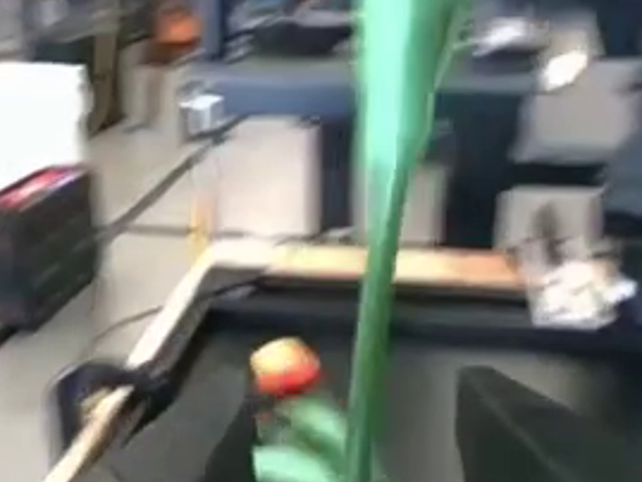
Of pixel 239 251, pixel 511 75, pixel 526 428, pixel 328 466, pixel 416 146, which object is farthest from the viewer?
pixel 511 75

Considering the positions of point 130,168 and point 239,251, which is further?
point 130,168

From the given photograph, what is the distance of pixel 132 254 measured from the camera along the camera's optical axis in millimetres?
2926

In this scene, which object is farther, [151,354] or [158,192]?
[158,192]

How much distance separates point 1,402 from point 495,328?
1.764 meters

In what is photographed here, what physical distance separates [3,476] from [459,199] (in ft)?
4.371

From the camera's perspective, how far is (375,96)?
10.6 cm

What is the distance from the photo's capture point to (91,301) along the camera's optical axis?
8.434 ft

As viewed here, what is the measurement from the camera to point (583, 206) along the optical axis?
83.4 cm

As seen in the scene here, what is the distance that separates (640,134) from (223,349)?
1.146ft

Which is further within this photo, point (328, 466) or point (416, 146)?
point (328, 466)

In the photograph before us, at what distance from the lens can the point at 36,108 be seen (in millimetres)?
2943

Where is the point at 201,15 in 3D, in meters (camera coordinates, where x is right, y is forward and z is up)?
(-0.161, 1.041, 0.303)

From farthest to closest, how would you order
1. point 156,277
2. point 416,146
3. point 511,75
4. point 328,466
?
point 156,277, point 511,75, point 328,466, point 416,146

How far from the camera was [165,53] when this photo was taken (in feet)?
17.221

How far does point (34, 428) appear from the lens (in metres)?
1.923

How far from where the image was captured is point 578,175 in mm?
928

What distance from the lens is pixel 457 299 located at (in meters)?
0.668

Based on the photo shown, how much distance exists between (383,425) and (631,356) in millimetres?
218

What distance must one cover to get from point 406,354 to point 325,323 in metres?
0.078

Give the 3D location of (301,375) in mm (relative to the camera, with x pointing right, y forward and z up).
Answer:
(-14, 538, -94)

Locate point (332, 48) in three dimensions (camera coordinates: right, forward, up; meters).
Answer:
(0.015, 1.048, 0.258)

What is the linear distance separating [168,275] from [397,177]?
2.728m
